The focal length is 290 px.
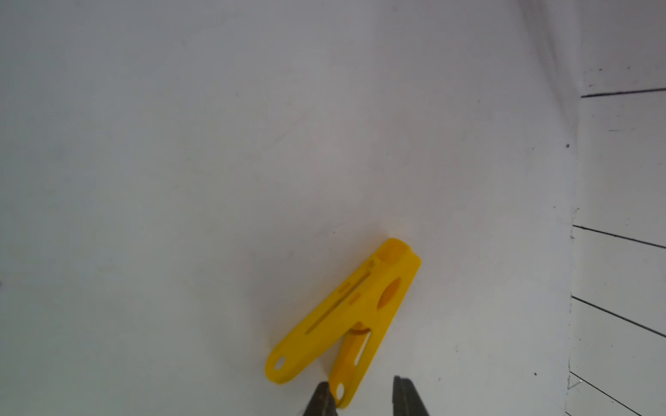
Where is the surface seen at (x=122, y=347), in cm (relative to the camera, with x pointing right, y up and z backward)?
(-5.3, -3.3, -7.5)

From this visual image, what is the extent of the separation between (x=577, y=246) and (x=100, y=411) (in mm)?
264

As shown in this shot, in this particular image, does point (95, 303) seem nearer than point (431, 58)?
Yes

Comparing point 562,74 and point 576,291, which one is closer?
point 562,74

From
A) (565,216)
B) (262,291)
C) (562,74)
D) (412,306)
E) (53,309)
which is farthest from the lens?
(565,216)

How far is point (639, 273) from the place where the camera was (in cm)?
16.6

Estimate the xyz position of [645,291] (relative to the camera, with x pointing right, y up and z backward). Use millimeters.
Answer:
(201, -50, -167)

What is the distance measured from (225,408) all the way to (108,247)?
0.185 feet

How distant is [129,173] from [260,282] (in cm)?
4.2

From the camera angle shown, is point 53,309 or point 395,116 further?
point 395,116

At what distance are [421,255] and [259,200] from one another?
0.072 meters

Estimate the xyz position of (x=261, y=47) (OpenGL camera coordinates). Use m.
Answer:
(-0.018, 0.038, -0.078)

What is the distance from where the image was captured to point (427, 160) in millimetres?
112

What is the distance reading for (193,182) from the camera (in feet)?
0.249

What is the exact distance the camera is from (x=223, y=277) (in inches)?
3.26

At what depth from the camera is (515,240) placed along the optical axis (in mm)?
156

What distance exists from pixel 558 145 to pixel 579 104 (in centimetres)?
2.7

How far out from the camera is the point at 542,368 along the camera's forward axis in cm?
20.7

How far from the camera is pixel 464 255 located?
13.5 cm

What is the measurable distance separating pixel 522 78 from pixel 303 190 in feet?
0.385

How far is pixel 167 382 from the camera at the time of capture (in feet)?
0.265

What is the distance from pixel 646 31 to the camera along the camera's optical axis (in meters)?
0.128

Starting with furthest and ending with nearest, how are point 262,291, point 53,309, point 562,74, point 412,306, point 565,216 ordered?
point 565,216 > point 562,74 > point 412,306 > point 262,291 > point 53,309
